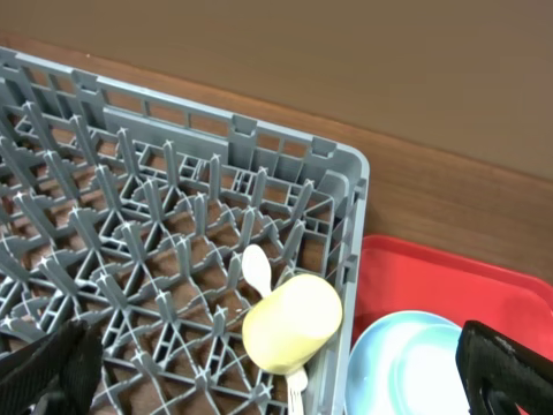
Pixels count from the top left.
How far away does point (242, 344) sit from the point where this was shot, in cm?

Depth: 38.7 cm.

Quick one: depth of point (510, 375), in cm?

That's 7.3 cm.

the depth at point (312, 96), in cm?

Roughly 56.9 cm from the viewpoint.

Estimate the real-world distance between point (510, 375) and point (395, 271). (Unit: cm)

That's roughly 41.6 cm.

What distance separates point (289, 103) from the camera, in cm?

Close to 58.9 cm.

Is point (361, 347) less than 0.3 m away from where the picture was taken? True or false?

False

